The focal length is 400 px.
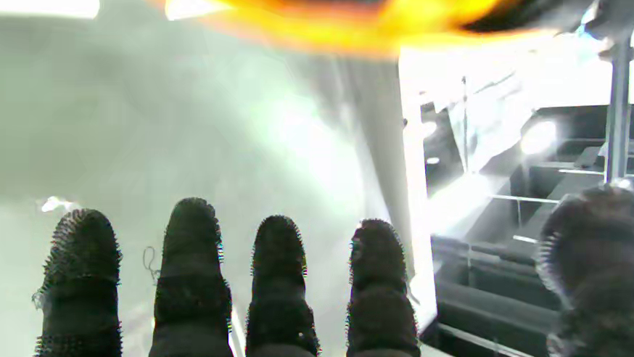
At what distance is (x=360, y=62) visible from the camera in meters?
1.17

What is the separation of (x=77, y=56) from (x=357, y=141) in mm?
773

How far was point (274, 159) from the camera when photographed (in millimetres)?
856

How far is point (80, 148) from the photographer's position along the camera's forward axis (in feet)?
1.69

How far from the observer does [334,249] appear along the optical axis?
1.03m

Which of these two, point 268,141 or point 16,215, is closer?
point 16,215

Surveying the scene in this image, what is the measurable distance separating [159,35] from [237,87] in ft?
0.59

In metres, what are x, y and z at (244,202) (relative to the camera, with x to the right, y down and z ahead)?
(-0.145, 0.047, 0.772)

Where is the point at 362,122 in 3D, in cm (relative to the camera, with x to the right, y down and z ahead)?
(12.8, -16.2, 117.8)

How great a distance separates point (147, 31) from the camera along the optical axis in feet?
2.05

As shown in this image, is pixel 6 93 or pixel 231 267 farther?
pixel 231 267

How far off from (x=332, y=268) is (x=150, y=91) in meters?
0.63

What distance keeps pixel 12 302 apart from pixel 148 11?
475 millimetres

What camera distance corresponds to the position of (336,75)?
106.7 cm

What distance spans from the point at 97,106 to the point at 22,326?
1.005 ft

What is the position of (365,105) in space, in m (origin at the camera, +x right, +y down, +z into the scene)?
(0.138, -0.214, 1.188)

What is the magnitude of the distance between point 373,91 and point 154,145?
0.79m

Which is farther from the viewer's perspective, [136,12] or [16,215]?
[136,12]

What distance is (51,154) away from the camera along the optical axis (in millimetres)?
482

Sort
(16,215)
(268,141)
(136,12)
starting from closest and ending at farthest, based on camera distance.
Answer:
(16,215), (136,12), (268,141)

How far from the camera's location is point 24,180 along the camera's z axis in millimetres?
452

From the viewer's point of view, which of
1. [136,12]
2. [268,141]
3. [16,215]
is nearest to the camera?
[16,215]

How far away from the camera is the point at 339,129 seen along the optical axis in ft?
3.53
